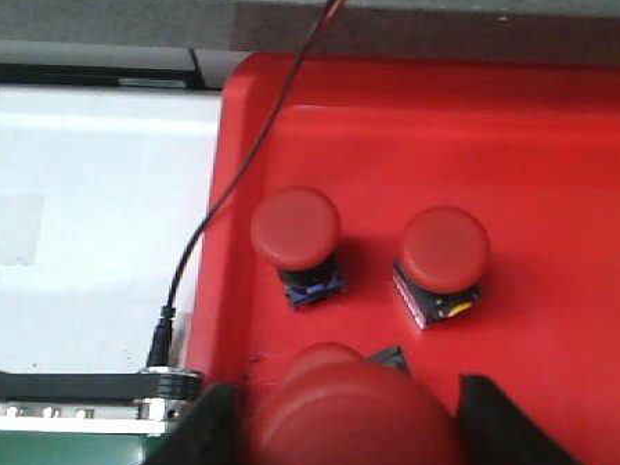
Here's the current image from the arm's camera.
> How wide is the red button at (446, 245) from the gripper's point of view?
36 mm
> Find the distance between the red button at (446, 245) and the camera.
283 mm
